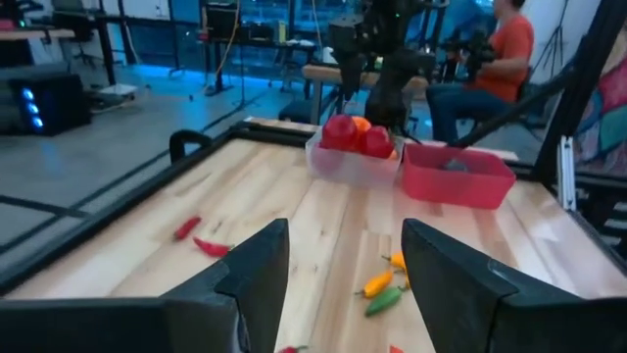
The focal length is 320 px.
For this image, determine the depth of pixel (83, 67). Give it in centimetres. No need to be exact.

It's 404 centimetres away.

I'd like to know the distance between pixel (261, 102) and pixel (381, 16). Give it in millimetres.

~3552 millimetres

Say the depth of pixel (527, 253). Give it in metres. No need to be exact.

It's 0.46 metres away.

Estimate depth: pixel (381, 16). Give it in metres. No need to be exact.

Close to 0.43 metres.

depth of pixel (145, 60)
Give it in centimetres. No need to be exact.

444 centimetres or so.

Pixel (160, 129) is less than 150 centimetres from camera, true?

No.

